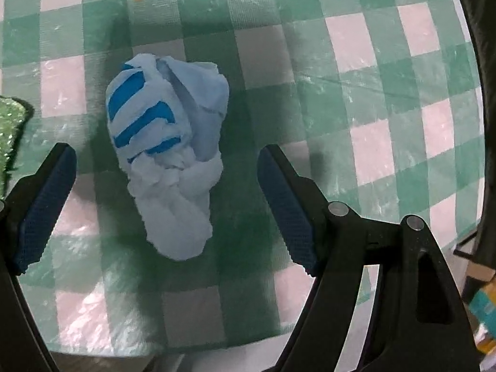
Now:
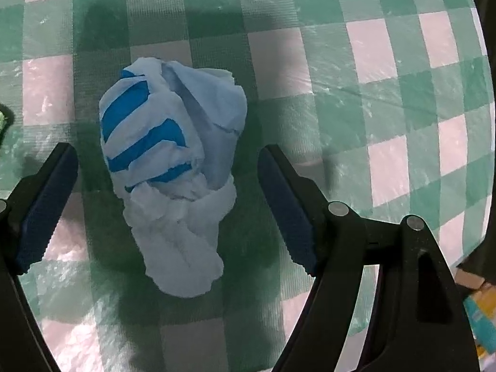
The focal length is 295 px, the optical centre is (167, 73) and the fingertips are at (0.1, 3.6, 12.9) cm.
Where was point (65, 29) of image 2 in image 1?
[77, 33]
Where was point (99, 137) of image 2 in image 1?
[106, 122]
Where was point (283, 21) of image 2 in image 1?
[266, 19]
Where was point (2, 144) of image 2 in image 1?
[23, 134]
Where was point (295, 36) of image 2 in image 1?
[277, 32]
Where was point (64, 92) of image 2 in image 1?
[77, 88]
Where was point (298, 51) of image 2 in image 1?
[280, 45]
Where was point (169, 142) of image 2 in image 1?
[161, 119]
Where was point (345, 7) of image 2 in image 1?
[325, 3]
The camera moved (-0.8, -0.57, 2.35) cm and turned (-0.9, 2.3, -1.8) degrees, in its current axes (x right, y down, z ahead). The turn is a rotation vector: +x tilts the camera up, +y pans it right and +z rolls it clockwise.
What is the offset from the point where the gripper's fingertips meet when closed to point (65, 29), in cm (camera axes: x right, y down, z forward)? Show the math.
Match in image 1: (77, 33)
Lens distortion: small
With the camera's turn undone = (77, 33) rotated by (0.9, -2.3, 1.8) degrees = (65, 25)
Parallax in y = 25 - 29 = -4 px, too small to triangulate
Estimated depth: about 14.9 cm
Right of the camera: about -5.4 cm
Down from the camera: about -2.4 cm
From the fingertips = (right, down, depth) - fingertips = (-5.4, -2.4, 14.9) - (0.1, 3.6, 12.9) = (-5.5, -6.0, 2.0) cm
Would closing now pinch that exact spot? no
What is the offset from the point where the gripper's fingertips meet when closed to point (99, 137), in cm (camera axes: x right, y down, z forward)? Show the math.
Match in image 1: (106, 122)
Lens distortion: small
With the camera's turn undone = (106, 122) rotated by (0.9, -2.3, 1.8) degrees = (92, 116)
Parallax in y = 116 - 137 = -21 px
Pixels from centre = 116 - 73 = 43 px
Depth = (focal length * move down - pixels from centre * move ahead) / parallax = (295 * (-0.57) - 43 * 2.35) / (-21) = (-168.15 - 101.05) / (-21) = -269.2 / (-21) = 12.8 cm
Right of the camera: about -3.1 cm
Down from the camera: about 2.8 cm
From the fingertips = (right, down, depth) - fingertips = (-3.1, 2.8, 12.8) - (0.1, 3.6, 12.9) = (-3.2, -0.8, -0.1) cm
Would closing now pinch that exact spot? maybe
